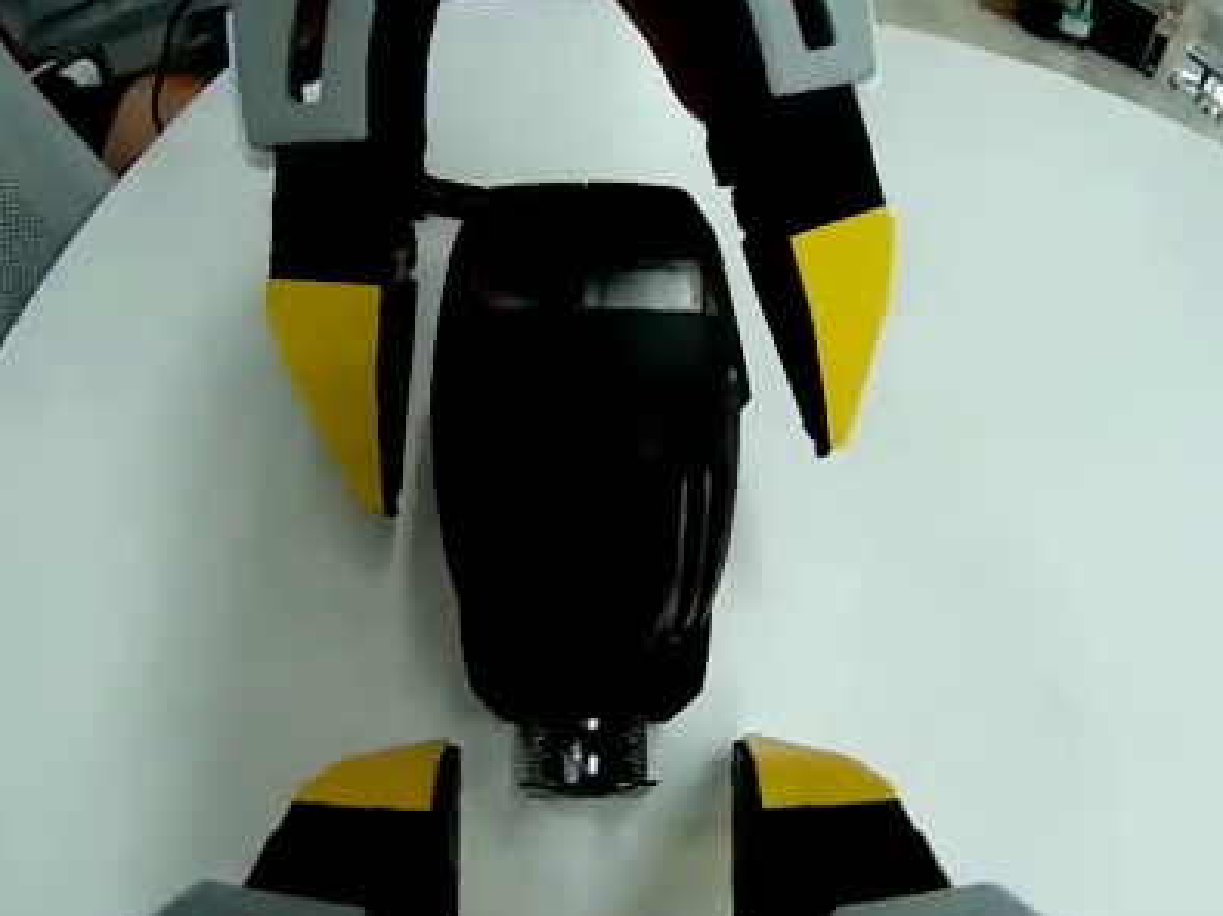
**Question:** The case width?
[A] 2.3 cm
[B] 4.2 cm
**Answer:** B

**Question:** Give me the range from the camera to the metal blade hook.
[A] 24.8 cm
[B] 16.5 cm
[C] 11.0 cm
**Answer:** C

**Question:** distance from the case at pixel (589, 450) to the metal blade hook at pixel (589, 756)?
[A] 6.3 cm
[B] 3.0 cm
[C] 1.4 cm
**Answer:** A

